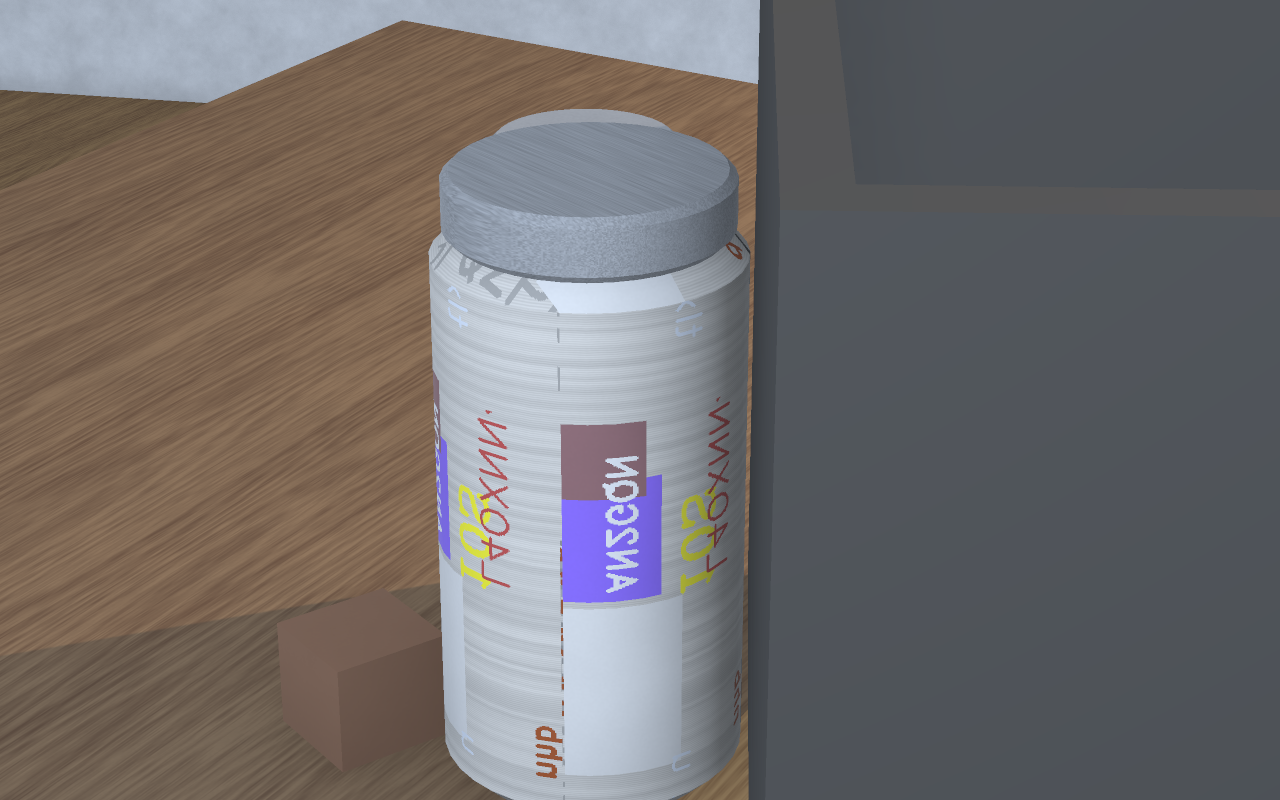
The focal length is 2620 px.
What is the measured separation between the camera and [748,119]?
3.564 ft

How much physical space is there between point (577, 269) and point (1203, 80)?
188 mm

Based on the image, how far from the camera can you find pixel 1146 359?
372 mm

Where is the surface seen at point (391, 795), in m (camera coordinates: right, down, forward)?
(-0.059, 0.095, 0.628)

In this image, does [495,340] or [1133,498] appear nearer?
[1133,498]

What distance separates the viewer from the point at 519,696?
23.71 inches

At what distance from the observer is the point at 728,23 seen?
3.86 meters

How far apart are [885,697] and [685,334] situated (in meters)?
0.18

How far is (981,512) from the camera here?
383 millimetres

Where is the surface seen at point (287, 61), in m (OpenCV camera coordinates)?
(-0.540, -0.519, 4.020)

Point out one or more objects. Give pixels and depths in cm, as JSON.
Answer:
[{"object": "jar", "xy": [590, 460], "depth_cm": 57.3}]

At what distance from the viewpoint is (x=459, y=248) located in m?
0.57

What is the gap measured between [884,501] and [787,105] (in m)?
0.07

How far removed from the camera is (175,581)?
724mm

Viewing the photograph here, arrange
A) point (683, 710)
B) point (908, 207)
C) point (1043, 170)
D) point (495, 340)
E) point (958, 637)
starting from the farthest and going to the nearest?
1. point (1043, 170)
2. point (683, 710)
3. point (495, 340)
4. point (958, 637)
5. point (908, 207)

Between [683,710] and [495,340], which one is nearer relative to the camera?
[495,340]

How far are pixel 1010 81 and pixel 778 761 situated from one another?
0.30m

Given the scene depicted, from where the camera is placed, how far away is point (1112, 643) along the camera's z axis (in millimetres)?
391
